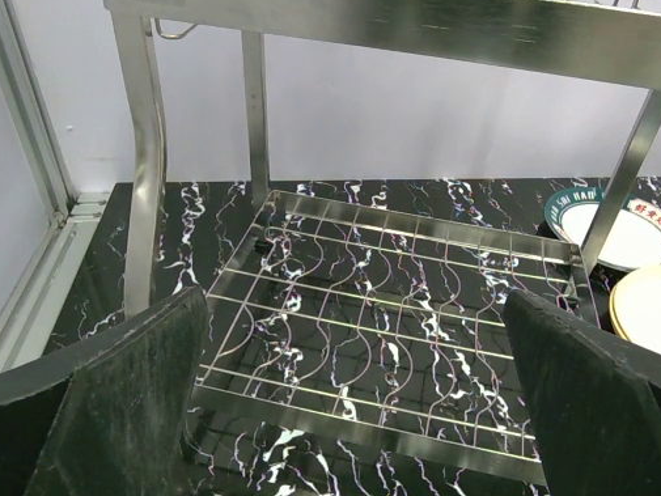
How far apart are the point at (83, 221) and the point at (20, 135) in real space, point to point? 130mm
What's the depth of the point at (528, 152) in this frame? 790mm
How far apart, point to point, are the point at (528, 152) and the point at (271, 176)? 406mm
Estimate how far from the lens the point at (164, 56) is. 651mm
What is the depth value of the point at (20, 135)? 661mm
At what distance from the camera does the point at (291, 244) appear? 661mm
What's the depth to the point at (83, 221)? 716mm
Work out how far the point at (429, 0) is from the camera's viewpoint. 213mm
